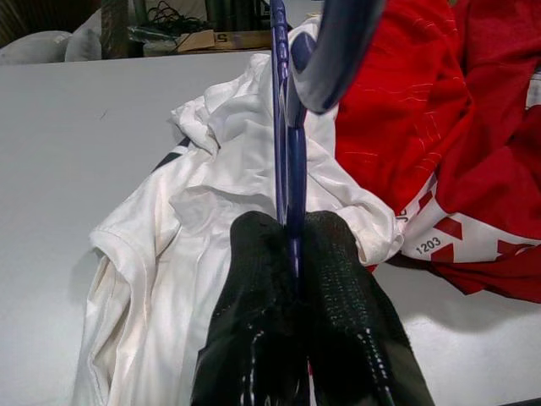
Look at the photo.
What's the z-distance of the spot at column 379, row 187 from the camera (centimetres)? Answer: 24.4 centimetres.
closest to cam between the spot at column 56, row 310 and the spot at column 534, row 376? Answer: The spot at column 534, row 376.
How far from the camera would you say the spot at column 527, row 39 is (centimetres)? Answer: 30.1 centimetres.
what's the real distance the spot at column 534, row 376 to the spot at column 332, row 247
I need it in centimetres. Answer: 20.3 centimetres.
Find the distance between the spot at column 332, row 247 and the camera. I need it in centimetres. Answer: 7.5 centimetres.
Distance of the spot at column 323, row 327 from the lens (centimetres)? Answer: 6.0 centimetres.
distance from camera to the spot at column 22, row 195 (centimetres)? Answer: 33.3 centimetres.
